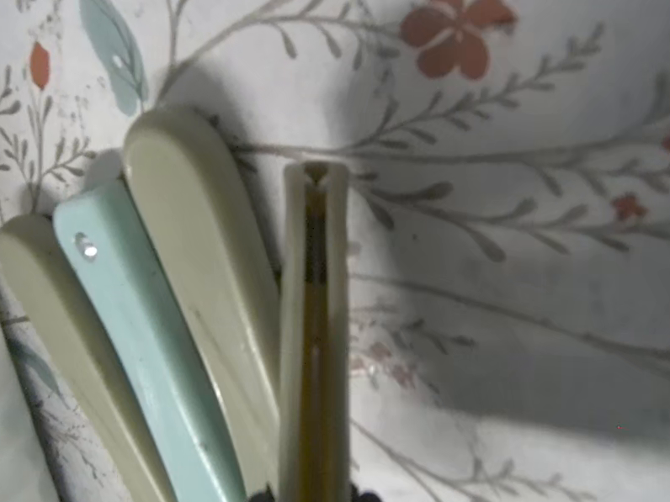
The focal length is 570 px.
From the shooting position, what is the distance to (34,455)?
0.604 ft

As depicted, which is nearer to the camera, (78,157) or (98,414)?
(78,157)

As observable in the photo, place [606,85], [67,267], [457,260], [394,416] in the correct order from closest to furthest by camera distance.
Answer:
[606,85]
[457,260]
[394,416]
[67,267]

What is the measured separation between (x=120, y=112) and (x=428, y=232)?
6.8 cm

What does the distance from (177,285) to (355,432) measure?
0.152 feet

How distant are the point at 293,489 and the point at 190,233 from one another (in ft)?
0.155

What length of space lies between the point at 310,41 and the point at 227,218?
0.032m

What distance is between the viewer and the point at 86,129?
0.123 m

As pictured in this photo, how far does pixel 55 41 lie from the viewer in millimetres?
116

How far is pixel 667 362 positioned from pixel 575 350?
0.040 ft

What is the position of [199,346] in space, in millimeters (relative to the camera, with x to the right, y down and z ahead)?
(-28, 18, 117)

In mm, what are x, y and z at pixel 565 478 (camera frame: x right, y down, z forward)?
(39, 36, 101)

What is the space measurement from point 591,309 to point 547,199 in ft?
0.056

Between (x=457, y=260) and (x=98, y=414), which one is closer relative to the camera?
(x=457, y=260)

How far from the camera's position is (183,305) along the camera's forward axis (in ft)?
0.378

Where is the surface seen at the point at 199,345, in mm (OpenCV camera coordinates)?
(-28, 17, 117)

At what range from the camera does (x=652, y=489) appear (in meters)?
0.094

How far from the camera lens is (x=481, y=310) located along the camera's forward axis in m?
0.095

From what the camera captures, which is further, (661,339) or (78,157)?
(78,157)

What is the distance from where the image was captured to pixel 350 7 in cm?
8.4

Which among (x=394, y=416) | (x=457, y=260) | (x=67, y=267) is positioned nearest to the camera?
(x=457, y=260)

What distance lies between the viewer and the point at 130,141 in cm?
10.5

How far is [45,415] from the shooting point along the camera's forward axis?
0.610 ft
